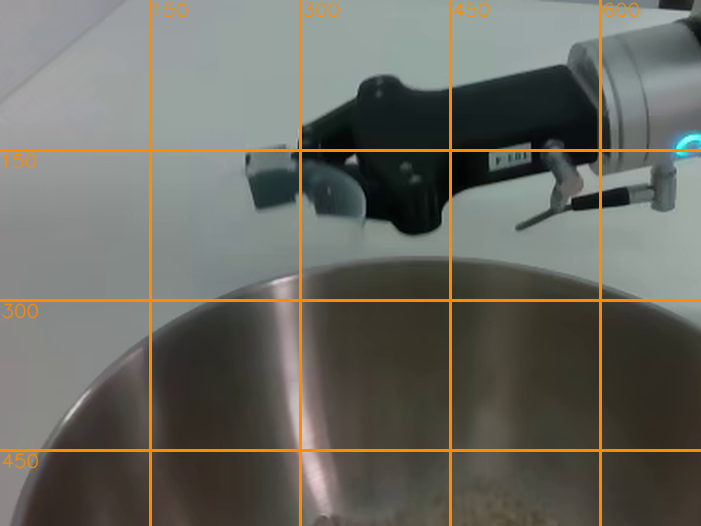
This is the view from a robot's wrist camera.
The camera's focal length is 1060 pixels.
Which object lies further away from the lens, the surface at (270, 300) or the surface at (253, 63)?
The surface at (253, 63)
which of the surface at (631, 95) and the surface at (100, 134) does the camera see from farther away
The surface at (100, 134)
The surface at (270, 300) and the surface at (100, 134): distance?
0.274 metres
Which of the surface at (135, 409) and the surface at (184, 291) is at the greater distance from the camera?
The surface at (184, 291)
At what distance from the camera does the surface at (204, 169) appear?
0.594 metres
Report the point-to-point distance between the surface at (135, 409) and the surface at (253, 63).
0.401 metres
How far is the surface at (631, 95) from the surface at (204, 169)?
0.269 metres
